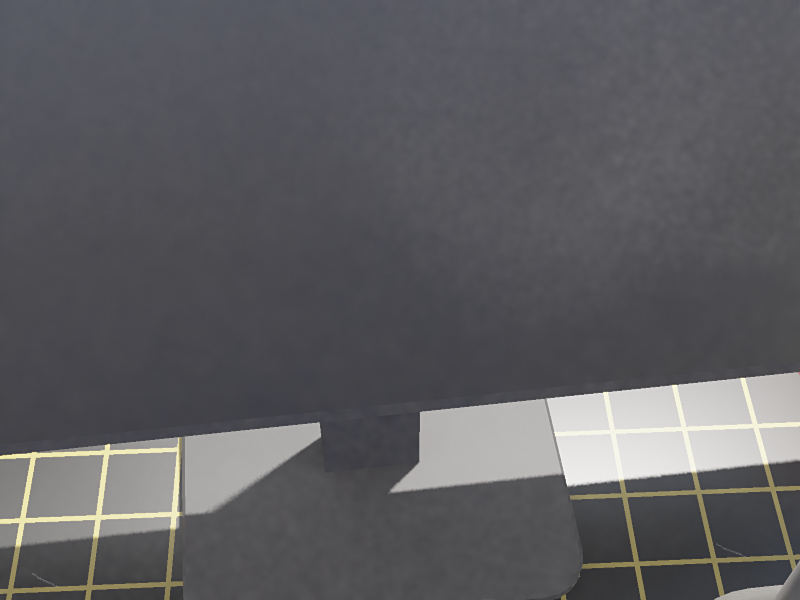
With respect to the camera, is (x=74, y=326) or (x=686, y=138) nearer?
(x=686, y=138)

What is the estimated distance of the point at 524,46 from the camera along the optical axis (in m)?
0.45

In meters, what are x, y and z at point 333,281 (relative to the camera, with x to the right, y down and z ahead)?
(-0.030, -0.008, 0.539)

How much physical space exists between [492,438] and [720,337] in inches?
6.12

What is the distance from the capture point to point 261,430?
0.71m

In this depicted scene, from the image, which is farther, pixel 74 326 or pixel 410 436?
pixel 410 436

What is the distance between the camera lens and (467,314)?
0.57 metres

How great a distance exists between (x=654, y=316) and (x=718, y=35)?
17.5 centimetres

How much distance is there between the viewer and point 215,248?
513 mm

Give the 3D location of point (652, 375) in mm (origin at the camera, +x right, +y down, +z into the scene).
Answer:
(134, 40, 631)

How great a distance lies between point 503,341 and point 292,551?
175mm

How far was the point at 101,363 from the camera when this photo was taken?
0.57m

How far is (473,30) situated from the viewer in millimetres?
437

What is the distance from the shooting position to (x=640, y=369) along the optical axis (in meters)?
0.62

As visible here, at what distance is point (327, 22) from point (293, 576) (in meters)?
0.34

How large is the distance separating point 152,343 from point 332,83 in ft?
0.57

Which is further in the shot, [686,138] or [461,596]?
[461,596]

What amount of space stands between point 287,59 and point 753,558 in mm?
402

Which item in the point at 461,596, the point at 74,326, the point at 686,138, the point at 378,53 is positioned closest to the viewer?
the point at 378,53

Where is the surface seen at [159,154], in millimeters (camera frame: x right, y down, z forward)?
(-94, -57, 467)

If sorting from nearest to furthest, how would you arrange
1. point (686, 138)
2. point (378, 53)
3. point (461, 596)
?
1. point (378, 53)
2. point (686, 138)
3. point (461, 596)

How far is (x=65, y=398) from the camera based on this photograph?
584 mm

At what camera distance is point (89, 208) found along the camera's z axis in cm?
48.5
